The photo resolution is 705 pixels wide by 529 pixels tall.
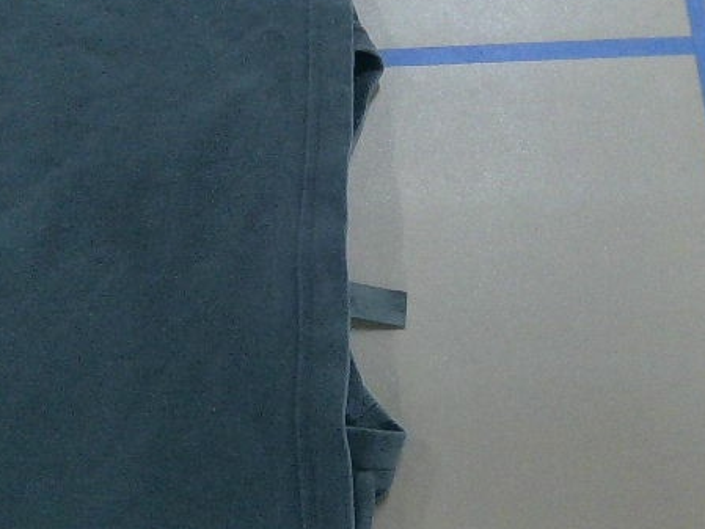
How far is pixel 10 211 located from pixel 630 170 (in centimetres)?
29.0

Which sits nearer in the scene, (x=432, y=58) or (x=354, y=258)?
(x=354, y=258)

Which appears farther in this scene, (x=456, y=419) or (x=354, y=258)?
(x=354, y=258)

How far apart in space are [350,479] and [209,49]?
216 millimetres

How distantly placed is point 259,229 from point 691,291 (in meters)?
0.192

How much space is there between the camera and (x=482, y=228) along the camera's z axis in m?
0.334

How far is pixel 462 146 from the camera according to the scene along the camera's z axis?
0.346m

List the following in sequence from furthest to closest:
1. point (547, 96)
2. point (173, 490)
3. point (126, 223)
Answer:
1. point (547, 96)
2. point (126, 223)
3. point (173, 490)

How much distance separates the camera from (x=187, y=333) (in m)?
0.315

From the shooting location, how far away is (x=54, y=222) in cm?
33.2

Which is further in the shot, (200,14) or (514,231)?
(200,14)

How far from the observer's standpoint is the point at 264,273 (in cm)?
32.1

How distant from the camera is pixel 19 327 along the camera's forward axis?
31.8cm

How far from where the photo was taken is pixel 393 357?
12.55 inches

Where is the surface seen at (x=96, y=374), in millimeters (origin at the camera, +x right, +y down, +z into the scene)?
(-111, 48, 311)

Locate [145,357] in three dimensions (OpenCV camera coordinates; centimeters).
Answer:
(-9.0, 4.0, 31.2)

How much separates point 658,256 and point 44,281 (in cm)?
27.6

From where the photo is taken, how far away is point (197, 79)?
35.2cm

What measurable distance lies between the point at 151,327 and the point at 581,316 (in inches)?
7.41

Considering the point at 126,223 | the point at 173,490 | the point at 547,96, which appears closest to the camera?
the point at 173,490

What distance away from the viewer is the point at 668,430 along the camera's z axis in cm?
30.8

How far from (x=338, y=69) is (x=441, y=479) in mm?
193

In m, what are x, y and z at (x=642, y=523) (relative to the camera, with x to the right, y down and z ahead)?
(0.116, 0.104, 0.298)
